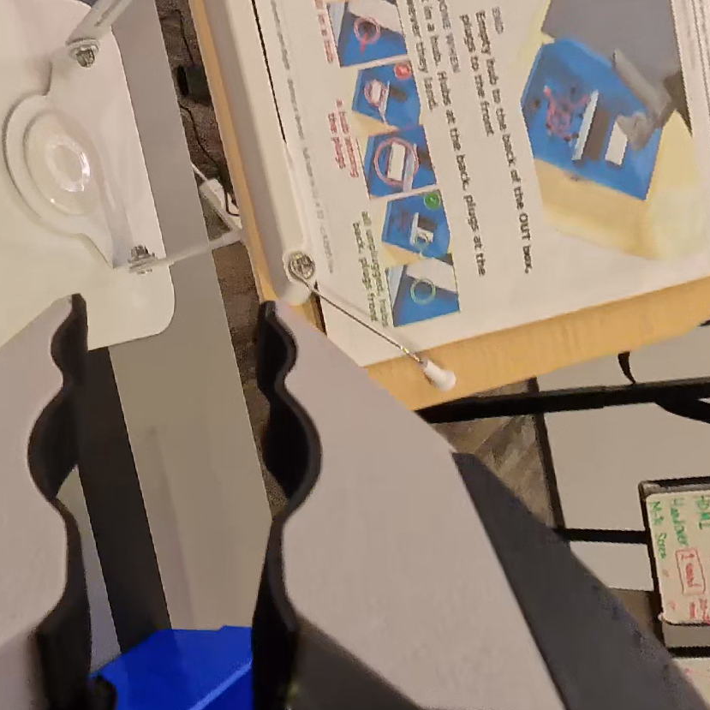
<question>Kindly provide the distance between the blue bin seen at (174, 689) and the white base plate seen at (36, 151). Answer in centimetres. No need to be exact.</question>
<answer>Best guess: 31 cm.</answer>
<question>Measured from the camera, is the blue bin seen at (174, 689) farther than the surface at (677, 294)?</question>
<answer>no</answer>
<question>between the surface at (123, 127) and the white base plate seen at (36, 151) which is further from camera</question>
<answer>That's the surface at (123, 127).</answer>
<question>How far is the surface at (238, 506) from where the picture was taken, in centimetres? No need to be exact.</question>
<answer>Close to 52 cm.</answer>
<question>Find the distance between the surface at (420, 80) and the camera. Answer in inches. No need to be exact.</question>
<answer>Approximately 13 in.</answer>
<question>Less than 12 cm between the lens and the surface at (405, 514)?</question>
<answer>yes</answer>
